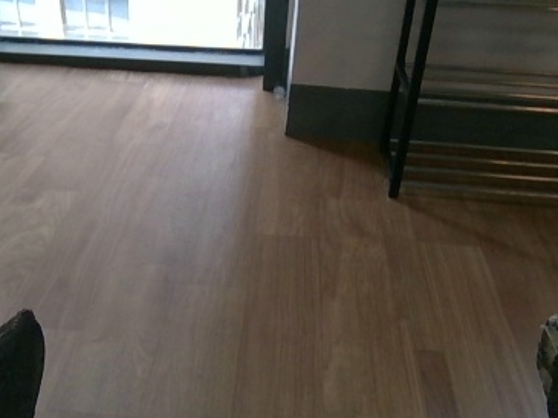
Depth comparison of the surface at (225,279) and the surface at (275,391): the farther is the surface at (225,279).
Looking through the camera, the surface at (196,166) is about 1108 millimetres away.
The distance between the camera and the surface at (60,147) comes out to 1144 millimetres.
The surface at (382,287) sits 854 millimetres from the camera.
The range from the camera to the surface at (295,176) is 1089 millimetres.
